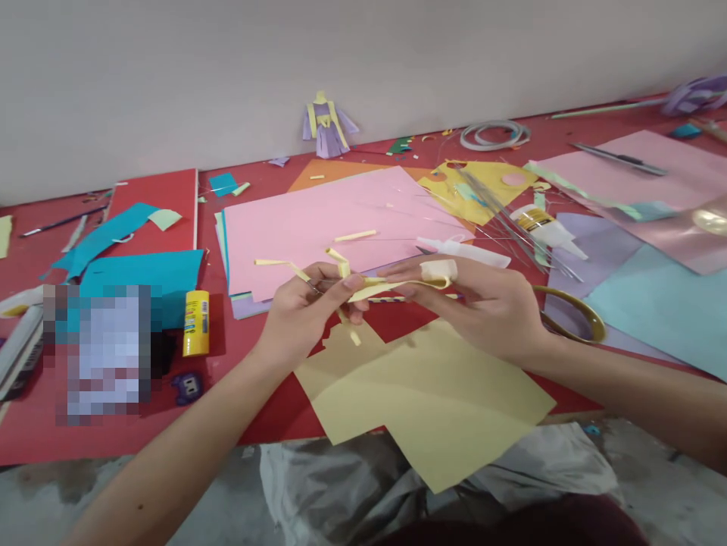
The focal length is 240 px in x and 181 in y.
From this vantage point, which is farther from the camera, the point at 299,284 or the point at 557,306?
the point at 557,306

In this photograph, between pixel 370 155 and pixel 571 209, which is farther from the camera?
pixel 370 155

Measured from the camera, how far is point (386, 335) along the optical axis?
25.8 centimetres

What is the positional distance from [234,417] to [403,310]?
0.194 meters

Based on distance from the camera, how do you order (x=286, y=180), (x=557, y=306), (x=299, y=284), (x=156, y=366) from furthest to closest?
(x=286, y=180)
(x=557, y=306)
(x=156, y=366)
(x=299, y=284)

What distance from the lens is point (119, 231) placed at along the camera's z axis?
0.329 meters

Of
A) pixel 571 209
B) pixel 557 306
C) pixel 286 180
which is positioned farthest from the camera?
pixel 286 180

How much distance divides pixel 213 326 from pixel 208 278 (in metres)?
0.090

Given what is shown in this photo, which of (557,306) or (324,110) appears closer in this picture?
(557,306)

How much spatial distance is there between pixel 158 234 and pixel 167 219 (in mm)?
34

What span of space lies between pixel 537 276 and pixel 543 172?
22.2 cm

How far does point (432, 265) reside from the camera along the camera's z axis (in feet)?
0.551

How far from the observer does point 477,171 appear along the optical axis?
38.5 cm

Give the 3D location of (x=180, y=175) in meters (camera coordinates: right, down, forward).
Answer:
(-0.343, -0.242, 0.403)

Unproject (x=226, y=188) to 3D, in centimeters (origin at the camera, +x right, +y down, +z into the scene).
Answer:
(-24.2, -19.9, 39.0)

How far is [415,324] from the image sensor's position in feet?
0.858

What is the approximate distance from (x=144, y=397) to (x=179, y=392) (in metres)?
0.035

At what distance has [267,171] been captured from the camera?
1.348 feet

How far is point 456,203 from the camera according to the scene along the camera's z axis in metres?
0.355

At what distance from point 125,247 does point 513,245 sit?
1.771 ft

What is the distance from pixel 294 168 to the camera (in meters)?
0.412

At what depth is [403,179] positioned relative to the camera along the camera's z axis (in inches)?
14.99

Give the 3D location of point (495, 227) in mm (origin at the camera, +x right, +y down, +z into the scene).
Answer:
(168, -78, 331)
